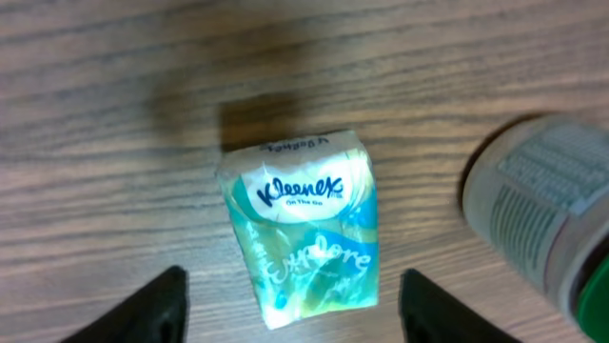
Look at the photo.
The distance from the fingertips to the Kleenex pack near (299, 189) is 30 millimeters.
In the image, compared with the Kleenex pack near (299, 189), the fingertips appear lower.
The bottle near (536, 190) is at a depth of 109 millimeters.
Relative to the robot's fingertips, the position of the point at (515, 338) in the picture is lower.
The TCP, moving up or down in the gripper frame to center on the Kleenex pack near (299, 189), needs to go 23 millimeters up.
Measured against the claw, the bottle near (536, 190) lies right.
